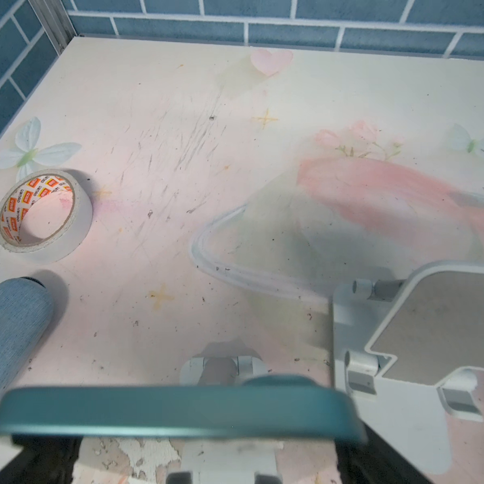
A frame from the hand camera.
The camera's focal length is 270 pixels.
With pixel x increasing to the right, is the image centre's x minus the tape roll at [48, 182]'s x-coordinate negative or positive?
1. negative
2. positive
2
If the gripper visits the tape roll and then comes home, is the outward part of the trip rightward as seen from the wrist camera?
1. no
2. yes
1
